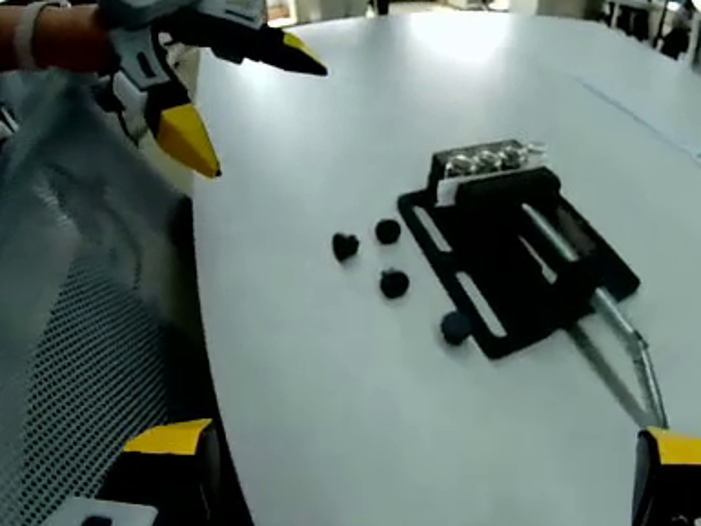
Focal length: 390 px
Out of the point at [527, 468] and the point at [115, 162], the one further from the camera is the point at [115, 162].
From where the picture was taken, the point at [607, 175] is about 13 inches away.
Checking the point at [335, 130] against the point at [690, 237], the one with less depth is the point at [690, 237].
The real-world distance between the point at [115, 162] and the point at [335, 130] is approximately 9 inches.
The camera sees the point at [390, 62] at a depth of 21 inches.
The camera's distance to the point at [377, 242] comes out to 11 inches.
